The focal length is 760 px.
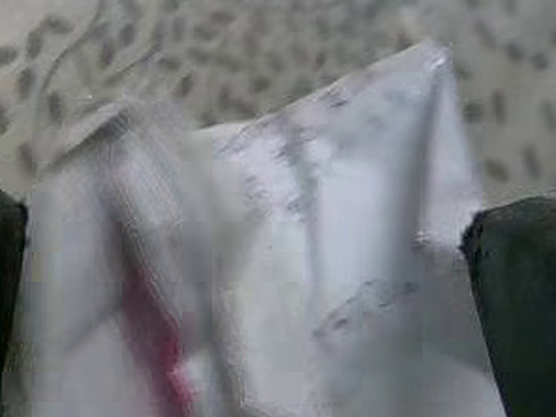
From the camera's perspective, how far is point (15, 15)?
11.2cm

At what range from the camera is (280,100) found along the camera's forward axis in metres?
0.144

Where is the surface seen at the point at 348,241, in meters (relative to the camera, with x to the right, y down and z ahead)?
(0.010, 0.005, 0.117)

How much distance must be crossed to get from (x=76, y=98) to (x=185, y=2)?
3.1cm

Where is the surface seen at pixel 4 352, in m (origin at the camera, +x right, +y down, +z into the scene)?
(-0.033, 0.018, 0.090)

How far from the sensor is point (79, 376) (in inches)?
3.60

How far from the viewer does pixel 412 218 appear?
0.387 feet

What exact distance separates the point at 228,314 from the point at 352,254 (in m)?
0.027

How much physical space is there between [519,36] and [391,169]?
0.329 ft

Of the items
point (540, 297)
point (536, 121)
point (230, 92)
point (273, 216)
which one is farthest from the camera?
point (536, 121)

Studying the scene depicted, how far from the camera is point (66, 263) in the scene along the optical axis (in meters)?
0.097

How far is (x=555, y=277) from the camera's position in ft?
0.271

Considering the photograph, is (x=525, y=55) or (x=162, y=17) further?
(x=525, y=55)

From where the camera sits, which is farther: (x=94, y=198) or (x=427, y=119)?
(x=427, y=119)

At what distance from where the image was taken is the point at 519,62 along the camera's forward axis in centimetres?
20.1

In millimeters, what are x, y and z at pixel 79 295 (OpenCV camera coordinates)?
(-25, 11, 95)

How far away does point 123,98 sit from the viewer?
121 mm

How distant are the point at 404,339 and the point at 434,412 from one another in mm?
13

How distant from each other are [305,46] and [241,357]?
0.077m

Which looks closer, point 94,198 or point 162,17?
point 94,198

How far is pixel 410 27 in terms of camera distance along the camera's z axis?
0.574 feet

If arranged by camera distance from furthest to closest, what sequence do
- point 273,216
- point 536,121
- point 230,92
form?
point 536,121 → point 230,92 → point 273,216
